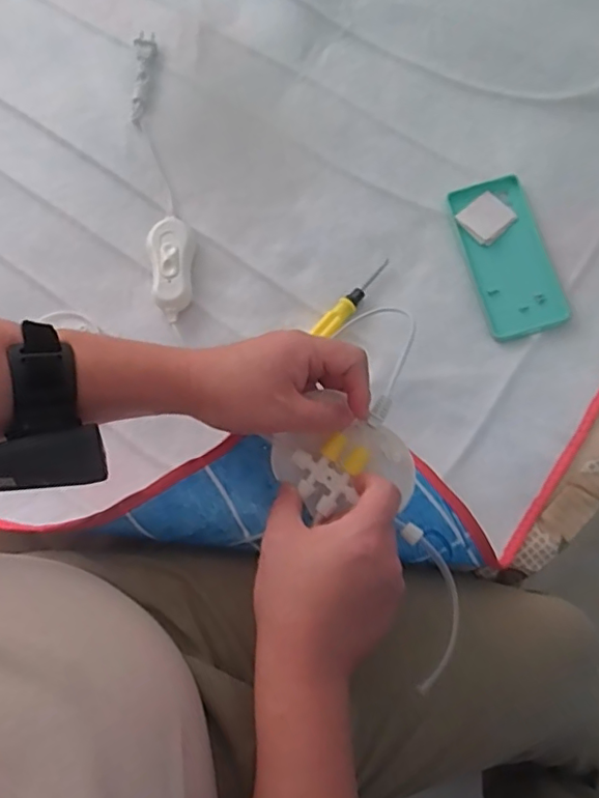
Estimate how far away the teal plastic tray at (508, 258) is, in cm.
57.1
